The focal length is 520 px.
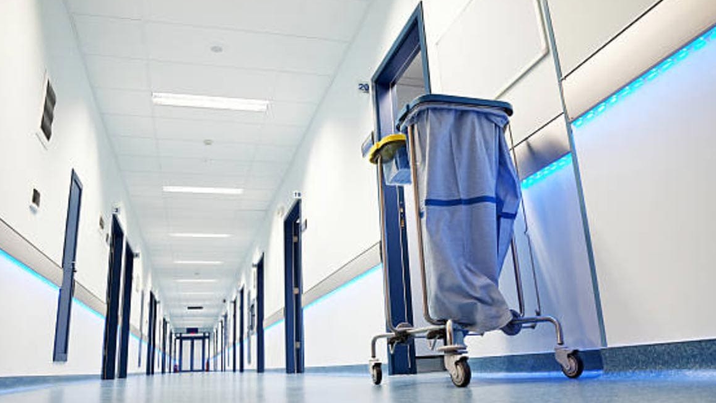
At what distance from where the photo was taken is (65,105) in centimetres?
466

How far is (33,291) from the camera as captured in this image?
3.96 metres

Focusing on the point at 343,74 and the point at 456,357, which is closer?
the point at 456,357

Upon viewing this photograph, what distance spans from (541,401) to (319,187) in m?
5.29

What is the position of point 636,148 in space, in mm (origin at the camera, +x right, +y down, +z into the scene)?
(964, -183, 1793)

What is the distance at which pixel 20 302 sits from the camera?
3688mm

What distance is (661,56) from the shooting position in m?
1.66

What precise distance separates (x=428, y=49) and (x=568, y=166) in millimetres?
1673

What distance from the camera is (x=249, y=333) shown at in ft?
44.8

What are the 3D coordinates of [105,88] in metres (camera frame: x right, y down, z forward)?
(-2.81, -1.26, 5.79)

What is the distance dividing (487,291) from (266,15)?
3.58 meters

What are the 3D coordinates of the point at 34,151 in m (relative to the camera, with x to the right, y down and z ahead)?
(-2.34, -0.36, 3.78)

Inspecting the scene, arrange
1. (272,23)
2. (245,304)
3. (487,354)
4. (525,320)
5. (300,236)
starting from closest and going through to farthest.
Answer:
1. (525,320)
2. (487,354)
3. (272,23)
4. (300,236)
5. (245,304)

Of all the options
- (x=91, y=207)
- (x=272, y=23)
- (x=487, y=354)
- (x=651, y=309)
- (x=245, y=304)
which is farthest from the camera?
(x=245, y=304)

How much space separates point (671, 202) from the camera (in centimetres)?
164

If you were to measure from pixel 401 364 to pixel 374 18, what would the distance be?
2910 millimetres

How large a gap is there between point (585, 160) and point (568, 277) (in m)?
0.50

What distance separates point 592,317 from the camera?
2.02 metres

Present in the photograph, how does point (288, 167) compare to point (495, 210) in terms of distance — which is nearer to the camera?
point (495, 210)

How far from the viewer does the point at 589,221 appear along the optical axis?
2.01 meters

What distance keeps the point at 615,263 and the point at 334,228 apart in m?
4.07

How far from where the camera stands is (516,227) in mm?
2550

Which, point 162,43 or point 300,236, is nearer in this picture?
point 162,43
